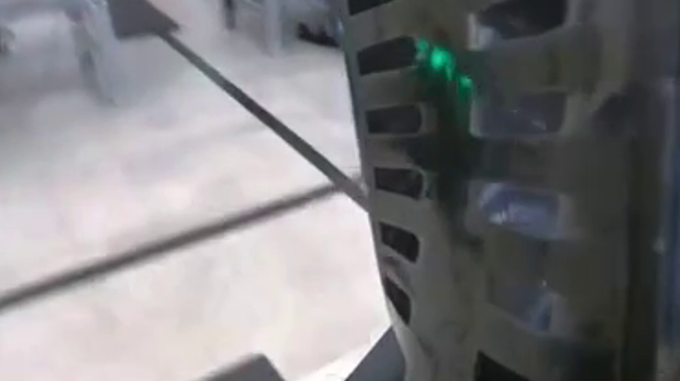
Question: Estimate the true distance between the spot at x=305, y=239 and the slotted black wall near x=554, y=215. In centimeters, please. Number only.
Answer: 204.6

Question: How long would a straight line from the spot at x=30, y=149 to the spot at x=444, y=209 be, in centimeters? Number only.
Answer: 293.2

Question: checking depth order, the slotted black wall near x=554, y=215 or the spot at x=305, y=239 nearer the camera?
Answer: slotted black wall near x=554, y=215

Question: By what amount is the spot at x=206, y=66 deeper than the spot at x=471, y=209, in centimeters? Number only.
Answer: 343.1

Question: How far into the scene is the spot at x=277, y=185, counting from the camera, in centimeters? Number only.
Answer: 239.6

